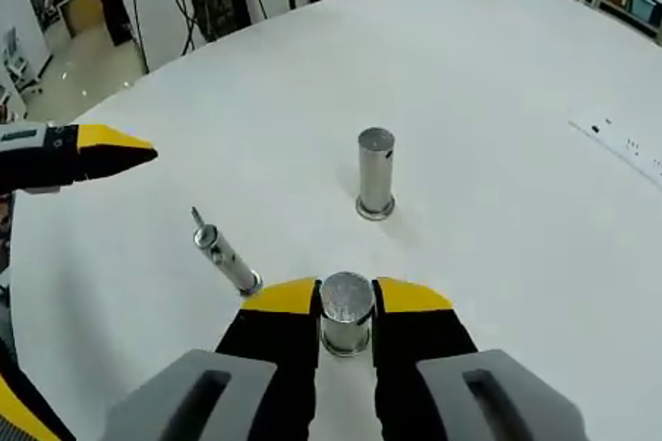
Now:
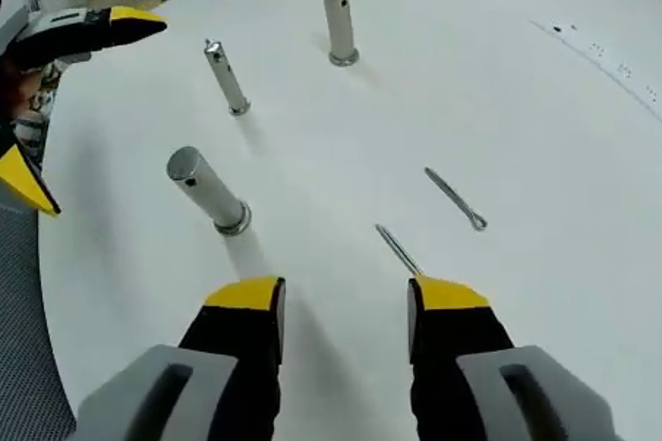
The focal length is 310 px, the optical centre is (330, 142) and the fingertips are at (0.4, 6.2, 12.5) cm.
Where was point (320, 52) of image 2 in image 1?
[345, 195]
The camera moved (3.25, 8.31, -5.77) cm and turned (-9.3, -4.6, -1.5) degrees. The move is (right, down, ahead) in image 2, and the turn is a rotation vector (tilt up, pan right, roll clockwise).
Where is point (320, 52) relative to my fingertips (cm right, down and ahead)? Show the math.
In image 1: (345, 195)
Lens distortion: small
Without the rotation = (345, 195) rotated by (9.3, 4.6, 1.5) degrees = (369, 145)
Parallax in y = 145 - 52 = 93 px
Pixels from centre = 145 - 142 = 3 px
Depth = (focal length * move down - pixels from centre * move ahead) / parallax = (310 * 8.31 - 3 * (-5.77)) / 93 = (2576.1 - (-17.31)) / 93 = 2593.41 / 93 = 27.9 cm
Right of the camera ≈ -1.0 cm
Down from the camera ≈ -8.4 cm
From the fingertips = (right, down, depth) - fingertips = (-1.0, -8.4, 27.9) - (0.4, 6.2, 12.5) = (-1.4, -14.6, 15.4) cm
Would the fingertips close on that exact spot? no
